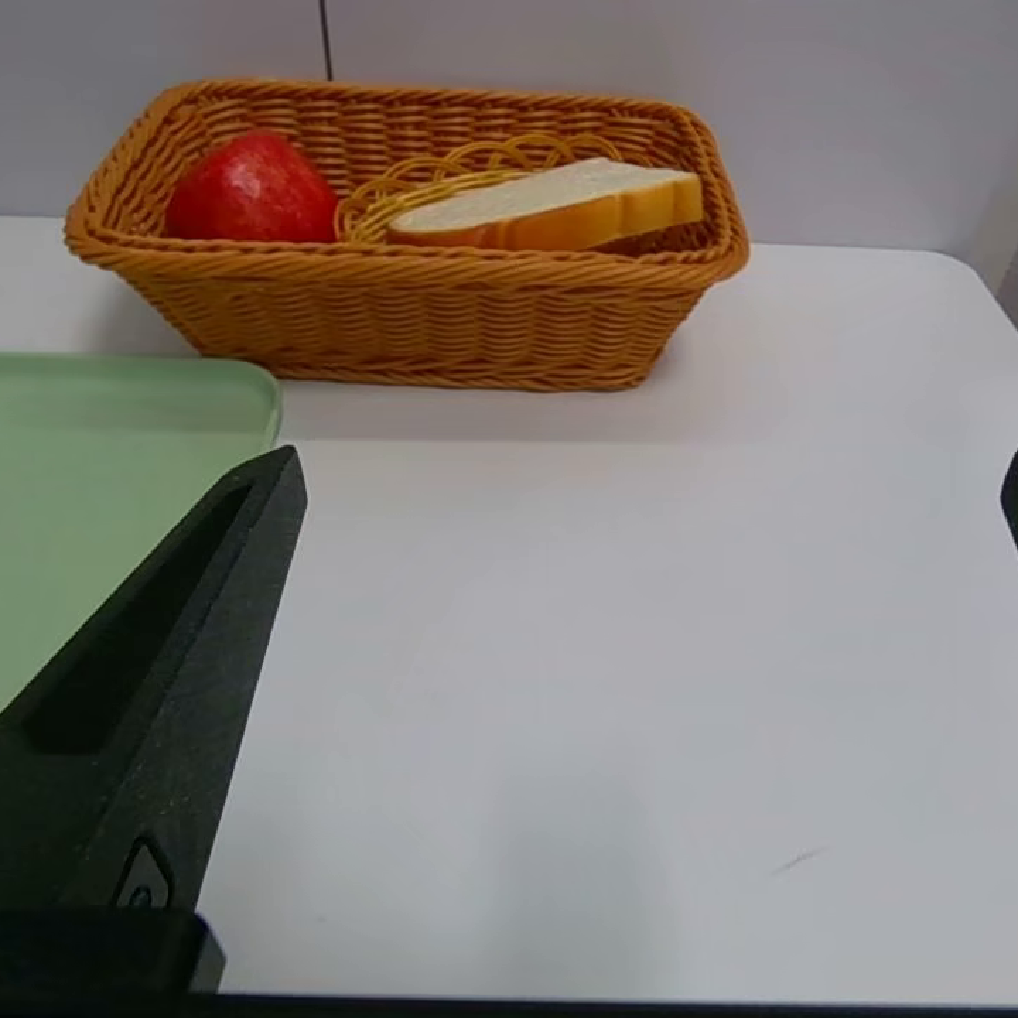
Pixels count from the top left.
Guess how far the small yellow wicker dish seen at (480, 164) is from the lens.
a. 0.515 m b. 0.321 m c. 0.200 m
a
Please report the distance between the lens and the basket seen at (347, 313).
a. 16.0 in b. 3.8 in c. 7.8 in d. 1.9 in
a
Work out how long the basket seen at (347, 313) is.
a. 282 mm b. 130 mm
a
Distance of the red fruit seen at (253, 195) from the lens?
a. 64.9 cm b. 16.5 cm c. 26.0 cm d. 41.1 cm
d
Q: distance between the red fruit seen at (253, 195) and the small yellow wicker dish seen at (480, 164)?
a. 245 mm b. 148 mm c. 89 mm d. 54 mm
b
